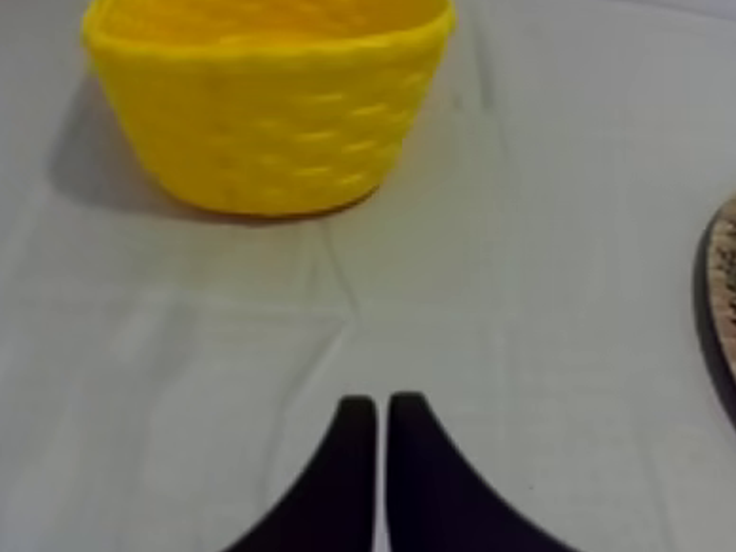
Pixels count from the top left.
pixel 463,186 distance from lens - 45.0cm
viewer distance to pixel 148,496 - 29.6cm
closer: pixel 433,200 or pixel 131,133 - pixel 131,133
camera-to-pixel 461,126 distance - 49.6cm
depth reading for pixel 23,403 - 32.6cm
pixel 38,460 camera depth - 30.5cm
